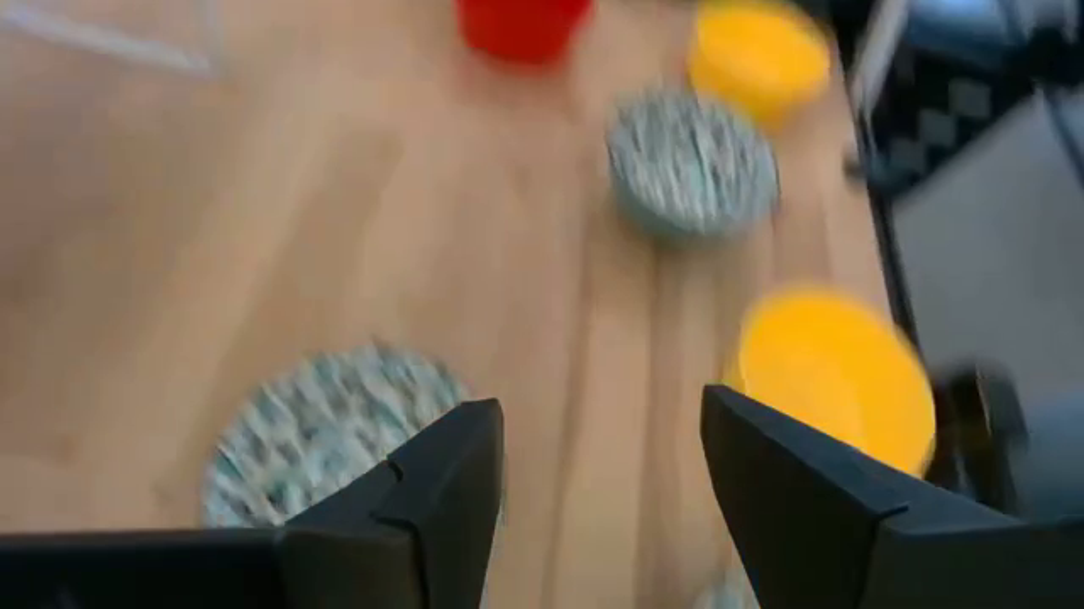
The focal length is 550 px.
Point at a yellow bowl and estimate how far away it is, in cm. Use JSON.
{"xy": [825, 364], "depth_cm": 34.9}
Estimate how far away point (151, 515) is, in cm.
24.9
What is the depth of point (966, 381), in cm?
32.6
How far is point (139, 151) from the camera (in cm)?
33.5
